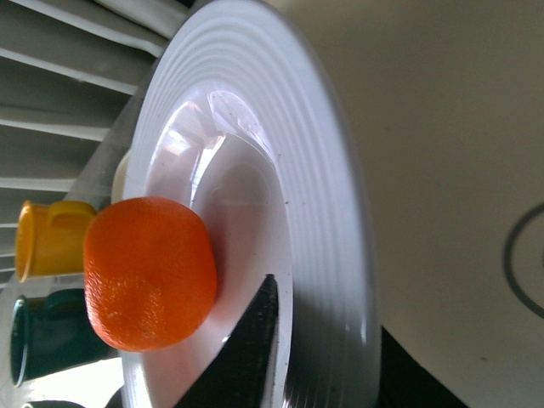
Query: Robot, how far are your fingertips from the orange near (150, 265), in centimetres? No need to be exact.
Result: 7 centimeters
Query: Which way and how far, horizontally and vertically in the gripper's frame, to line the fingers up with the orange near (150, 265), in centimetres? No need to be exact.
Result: 6 centimeters left, then 2 centimeters down
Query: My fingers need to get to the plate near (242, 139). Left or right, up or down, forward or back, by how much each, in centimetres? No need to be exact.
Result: 2 centimeters left, then 2 centimeters up, then 7 centimeters forward
